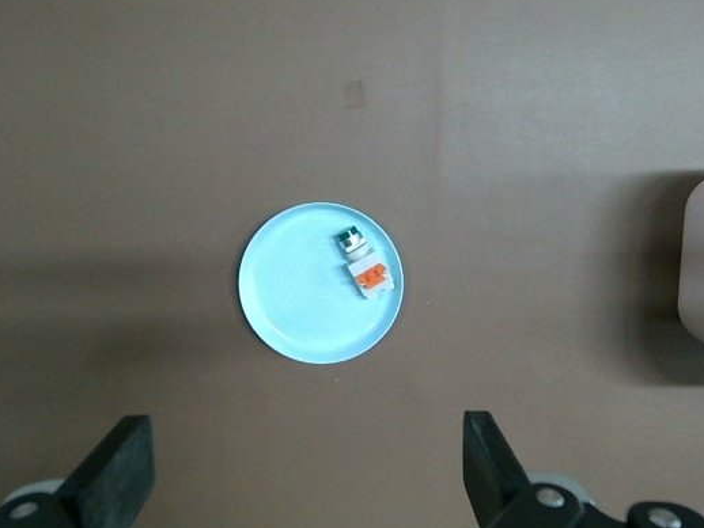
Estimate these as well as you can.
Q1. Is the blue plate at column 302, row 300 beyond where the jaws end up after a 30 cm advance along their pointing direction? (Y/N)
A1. Y

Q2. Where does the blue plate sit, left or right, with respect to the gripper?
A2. left

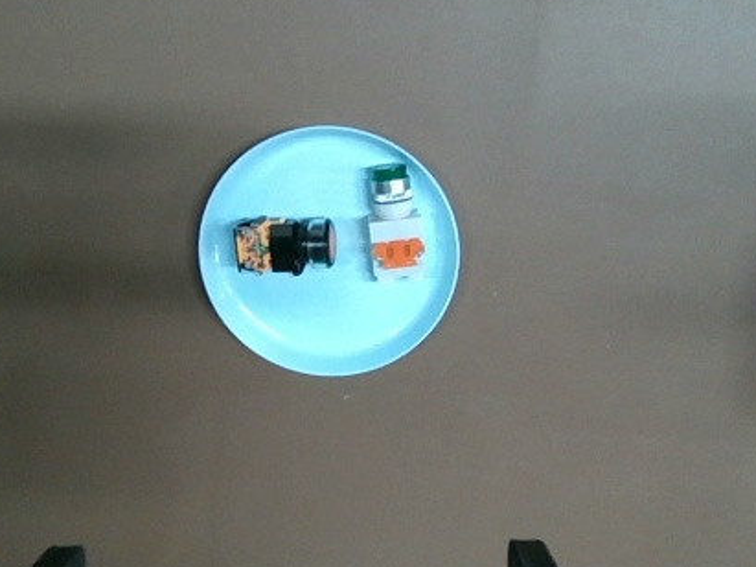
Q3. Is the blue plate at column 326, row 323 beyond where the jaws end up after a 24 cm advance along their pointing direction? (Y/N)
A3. Y

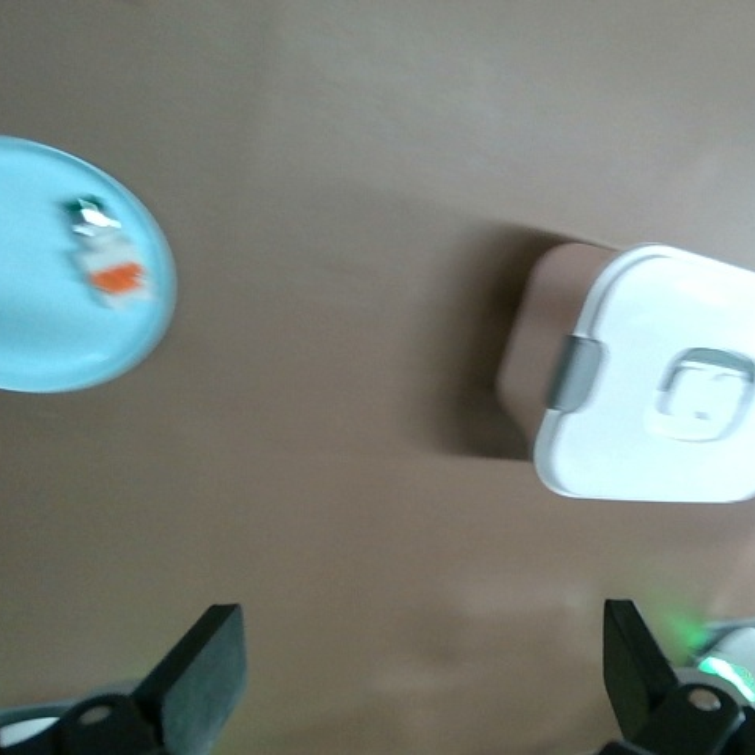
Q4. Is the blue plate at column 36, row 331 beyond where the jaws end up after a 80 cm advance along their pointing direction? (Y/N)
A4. N

